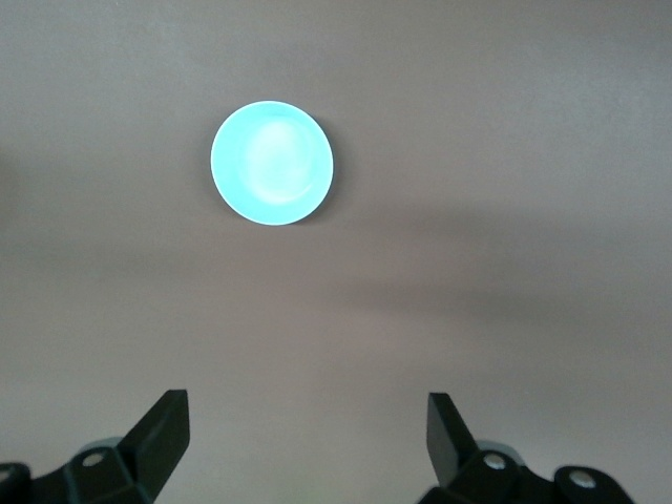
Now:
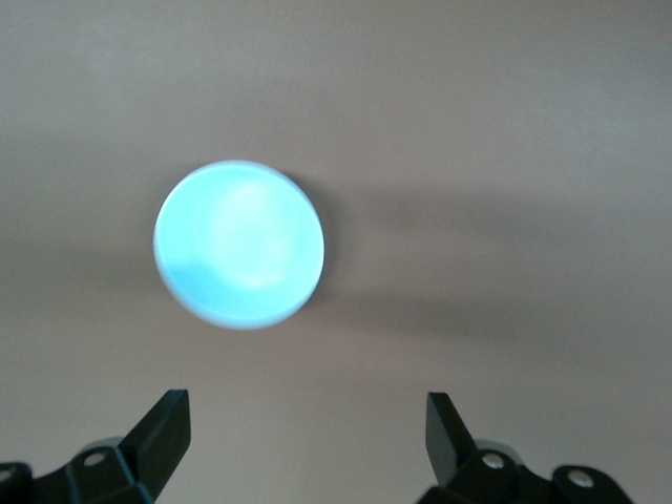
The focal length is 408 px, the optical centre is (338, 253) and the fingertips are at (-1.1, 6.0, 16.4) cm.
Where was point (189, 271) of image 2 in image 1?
[230, 183]
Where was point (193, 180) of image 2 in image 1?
[241, 113]
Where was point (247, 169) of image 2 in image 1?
[280, 108]
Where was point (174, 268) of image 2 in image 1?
[221, 180]
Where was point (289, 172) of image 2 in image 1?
[311, 114]
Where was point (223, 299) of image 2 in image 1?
[251, 206]
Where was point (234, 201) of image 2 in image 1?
[269, 134]
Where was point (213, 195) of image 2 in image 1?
[253, 128]
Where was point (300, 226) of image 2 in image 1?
[315, 156]
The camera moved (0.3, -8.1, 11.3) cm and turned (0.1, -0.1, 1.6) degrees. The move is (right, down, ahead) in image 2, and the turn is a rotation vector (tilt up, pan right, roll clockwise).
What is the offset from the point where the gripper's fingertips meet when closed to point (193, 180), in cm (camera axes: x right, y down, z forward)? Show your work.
In image 1: (241, 113)
Lens distortion: small
With the camera's turn undone = (241, 113) rotated by (-0.1, 0.1, -1.6) degrees = (238, 117)
Parallax in y = 117 - 180 = -63 px
Pixels from centre = 117 - 253 = -136 px
Depth = (focal length * move down - pixels from centre * move ahead) / parallax = (408 * (-8.1) - (-136) * 11.3) / (-63) = (-3304.8 - (-1536.8)) / (-63) = -1768 / (-63) = 28.1 cm
Right of the camera = (x - centre x) * depth / focal length = (193 - 338) * 28.1 / 408 = -10.0 cm
Down from the camera = (y - centre y) * depth / focal length = (180 - 253) * 28.1 / 408 = -5.0 cm
Offset = (right, down, depth) - fingertips = (-10.0, -5.0, 28.1) - (-1.1, 6.0, 16.4) = (-8.9, -11.0, 11.7) cm
Between the fingers? no
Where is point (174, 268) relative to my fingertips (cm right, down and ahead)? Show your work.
In image 1: (221, 180)
Lens distortion: small
With the camera's turn undone = (221, 180) rotated by (-0.1, 0.1, -1.6) degrees = (220, 184)
Parallax in y = 184 - 268 = -84 px
Pixels from centre = 184 - 253 = -69 px
Depth = (focal length * move down - pixels from centre * move ahead) / parallax = (408 * (-8.1) - (-69) * 11.3) / (-84) = (-3304.8 - (-779.7)) / (-84) = -2525.1 / (-84) = 30.1 cm
Right of the camera = (x - centre x) * depth / focal length = (174 - 338) * 30.1 / 408 = -12.1 cm
Down from the camera = (y - centre y) * depth / focal length = (268 - 253) * 30.1 / 408 = 1.1 cm
Offset = (right, down, depth) - fingertips = (-12.1, 1.1, 30.1) - (-1.1, 6.0, 16.4) = (-11.0, -4.9, 13.7) cm
Between the fingers? no
